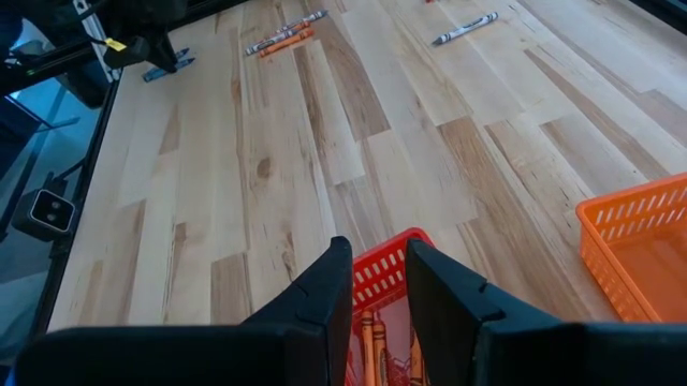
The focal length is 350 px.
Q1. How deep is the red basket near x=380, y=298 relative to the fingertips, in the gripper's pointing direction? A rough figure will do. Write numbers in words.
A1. Thirteen centimetres.

